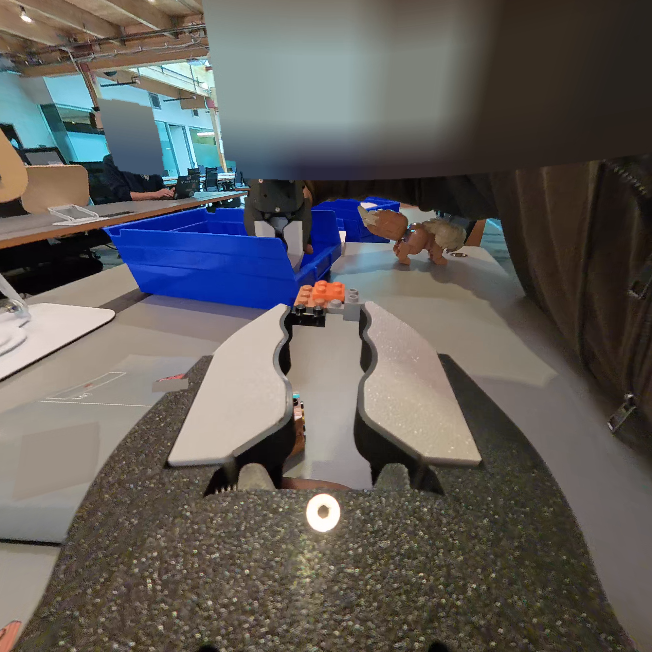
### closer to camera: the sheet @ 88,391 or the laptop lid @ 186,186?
the sheet

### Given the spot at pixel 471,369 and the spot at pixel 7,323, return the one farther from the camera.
the spot at pixel 7,323

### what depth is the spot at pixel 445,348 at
29.7cm

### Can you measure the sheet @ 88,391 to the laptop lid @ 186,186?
283.6cm

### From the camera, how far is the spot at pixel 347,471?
18.2cm

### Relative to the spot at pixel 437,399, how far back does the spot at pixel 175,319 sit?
29.0cm

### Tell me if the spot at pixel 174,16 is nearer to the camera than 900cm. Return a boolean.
true

